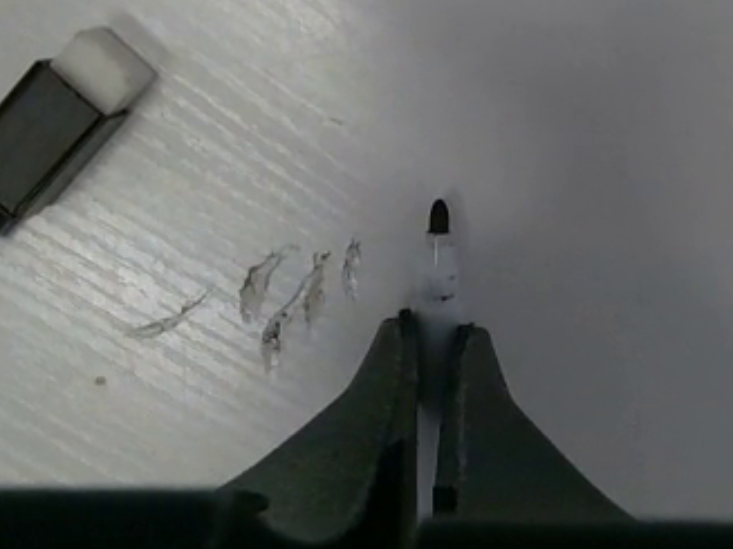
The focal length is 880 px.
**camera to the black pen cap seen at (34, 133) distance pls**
Estimated at 13.7 centimeters.

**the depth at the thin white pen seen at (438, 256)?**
About 14.9 centimeters.

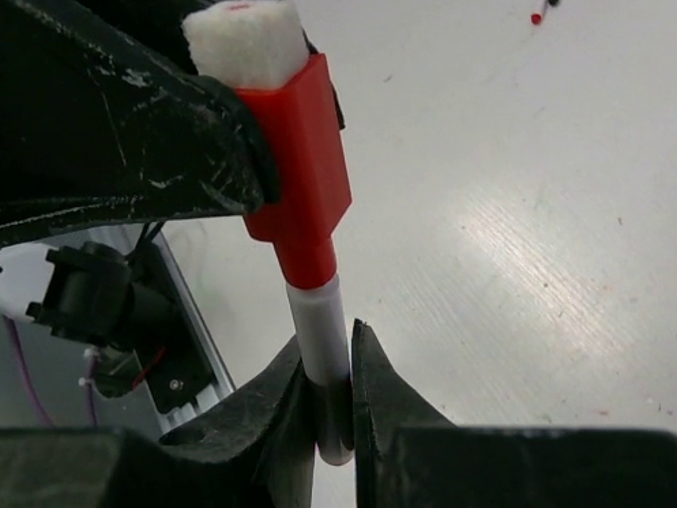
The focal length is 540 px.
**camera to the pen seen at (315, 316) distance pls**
Estimated at 9.9 centimeters.

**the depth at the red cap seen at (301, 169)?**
About 7.3 centimeters.

